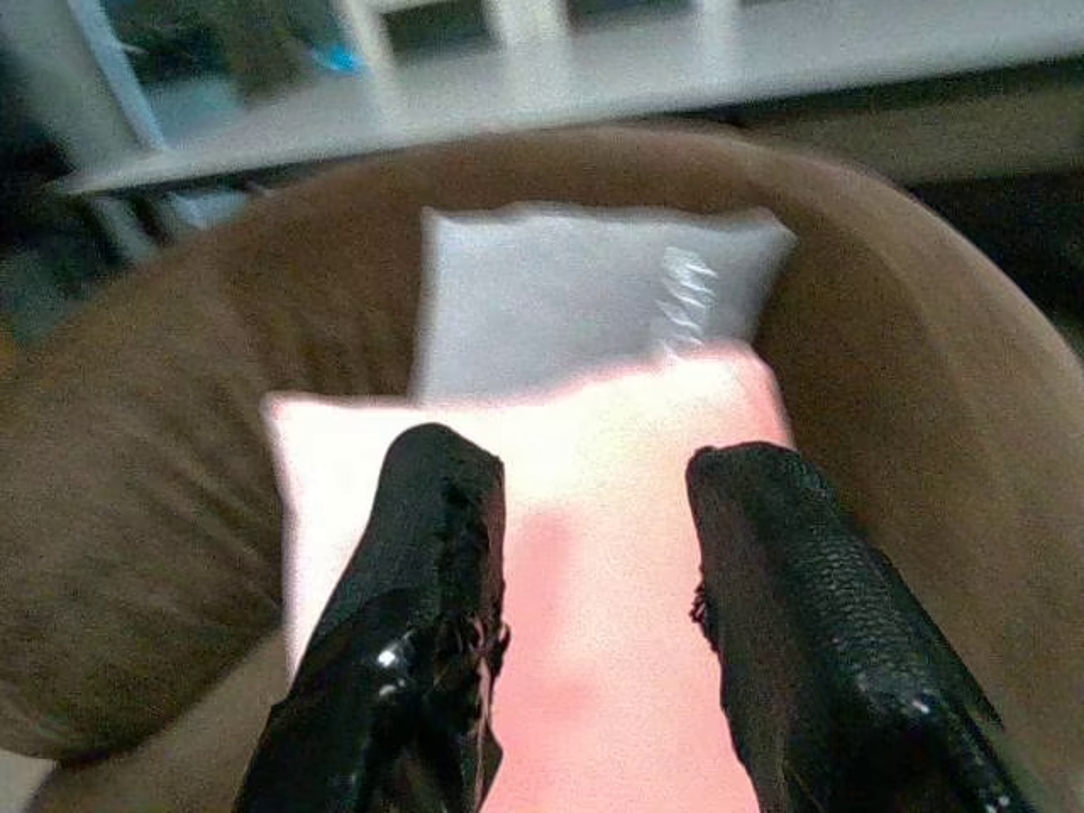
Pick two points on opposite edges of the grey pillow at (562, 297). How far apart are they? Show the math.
True span ≈ 25.5 cm
Edges: (423, 305), (771, 286)
Span in the image = √((771 - 423)² + (305 - 286)²) = 349 px
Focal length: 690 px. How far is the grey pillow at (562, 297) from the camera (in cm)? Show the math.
Depth = focal length · true span / span in the image = 690 · 25.5 / 349 = 50.4 cm
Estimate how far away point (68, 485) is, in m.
0.536
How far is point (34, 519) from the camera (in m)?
0.521
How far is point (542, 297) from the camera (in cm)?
46.4
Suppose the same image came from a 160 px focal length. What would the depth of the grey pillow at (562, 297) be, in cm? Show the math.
Depth = focal length · true span / span in the image = 160 · 25.5 / 349 = 11.7 cm
